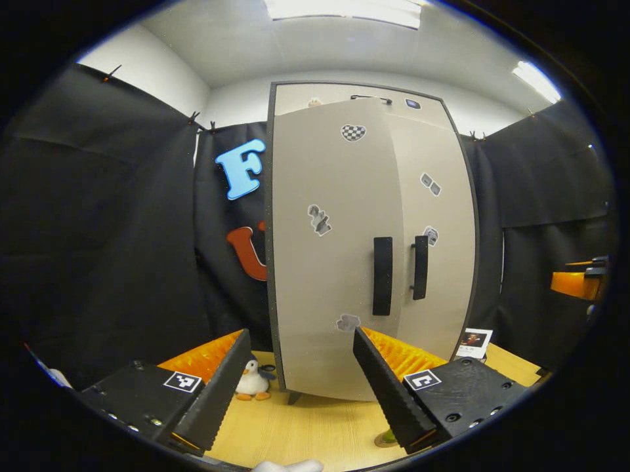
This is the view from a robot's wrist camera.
- Please report the distance between the lens and the spot at pixel (243, 302). Use mm. Roughly is fine. Just the number.
= 1158
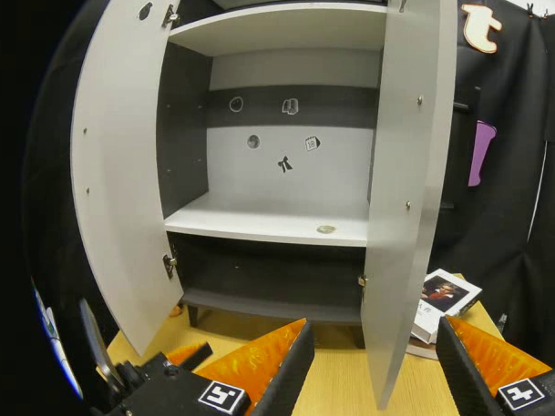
- Please report the distance between the lens and the spot at pixel (286, 101). Use mm. Roughly is fine. Just the number.
= 638
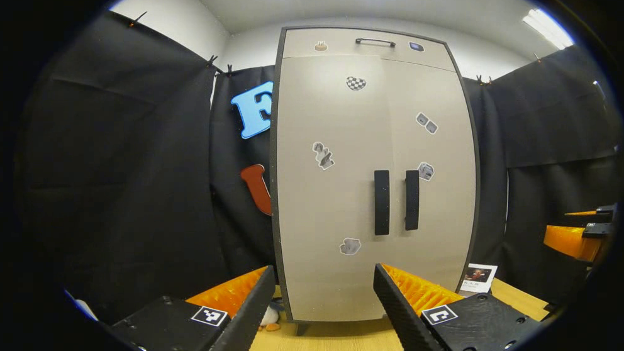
- Please report the distance between the lens and the spot at pixel (411, 81). Use mm. Roughly is fine. Just the number.
= 441
